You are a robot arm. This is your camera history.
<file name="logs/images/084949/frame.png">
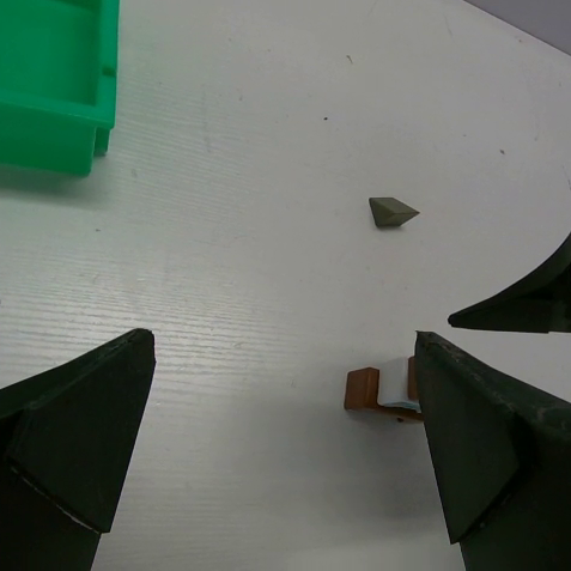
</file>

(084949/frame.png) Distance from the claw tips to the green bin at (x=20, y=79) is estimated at thirty centimetres.
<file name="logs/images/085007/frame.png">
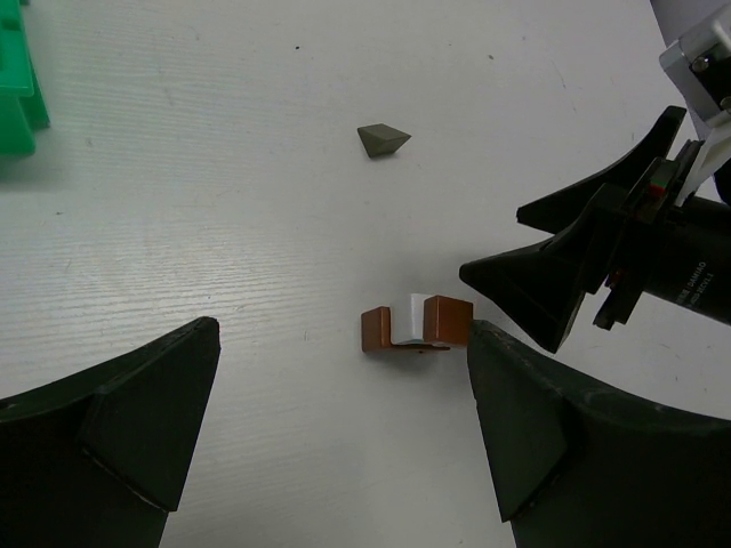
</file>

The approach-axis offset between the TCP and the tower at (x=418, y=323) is eight centimetres.
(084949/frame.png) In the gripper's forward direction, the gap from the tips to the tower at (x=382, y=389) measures seven centimetres.
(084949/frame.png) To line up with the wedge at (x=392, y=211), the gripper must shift right.
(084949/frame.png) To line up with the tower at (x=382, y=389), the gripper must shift right.
